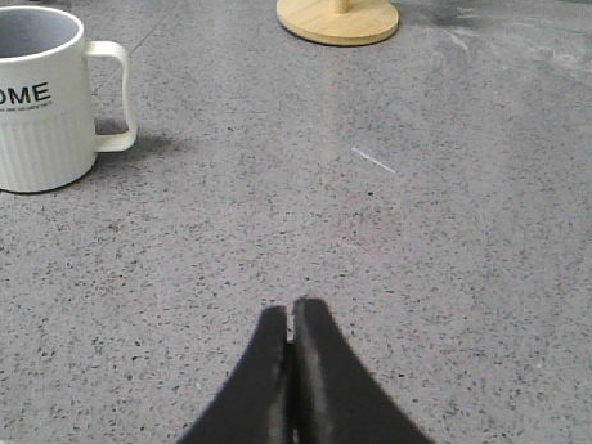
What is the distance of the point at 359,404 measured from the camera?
81 mm

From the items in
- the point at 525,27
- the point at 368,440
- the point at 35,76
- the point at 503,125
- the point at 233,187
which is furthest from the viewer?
the point at 525,27

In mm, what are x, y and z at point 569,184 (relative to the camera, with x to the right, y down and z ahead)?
(191, -27, 449)

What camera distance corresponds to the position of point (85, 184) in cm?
42.0

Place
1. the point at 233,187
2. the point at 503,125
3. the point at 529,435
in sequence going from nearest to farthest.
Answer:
1. the point at 529,435
2. the point at 233,187
3. the point at 503,125

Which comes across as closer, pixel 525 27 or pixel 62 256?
pixel 62 256

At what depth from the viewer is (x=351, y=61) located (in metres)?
0.583

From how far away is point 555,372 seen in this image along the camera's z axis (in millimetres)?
327

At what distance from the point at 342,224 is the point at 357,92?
0.581 ft

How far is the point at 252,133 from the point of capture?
0.479m

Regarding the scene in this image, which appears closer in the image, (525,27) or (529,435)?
(529,435)

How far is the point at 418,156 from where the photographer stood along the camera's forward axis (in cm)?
46.6

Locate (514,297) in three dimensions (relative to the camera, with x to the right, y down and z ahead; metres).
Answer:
(0.122, 0.042, 0.364)

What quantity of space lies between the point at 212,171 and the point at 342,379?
36.2 cm

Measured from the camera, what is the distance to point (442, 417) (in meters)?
0.303

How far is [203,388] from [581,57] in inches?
19.74

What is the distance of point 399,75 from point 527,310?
28.0 centimetres

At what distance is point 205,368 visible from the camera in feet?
1.035

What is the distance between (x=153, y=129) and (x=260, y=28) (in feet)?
0.689

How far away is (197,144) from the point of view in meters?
0.463

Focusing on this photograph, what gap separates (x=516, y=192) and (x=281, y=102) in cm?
19.7

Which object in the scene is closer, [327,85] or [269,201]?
[269,201]

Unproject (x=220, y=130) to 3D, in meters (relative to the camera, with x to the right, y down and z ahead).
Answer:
(-0.058, -0.070, 0.480)
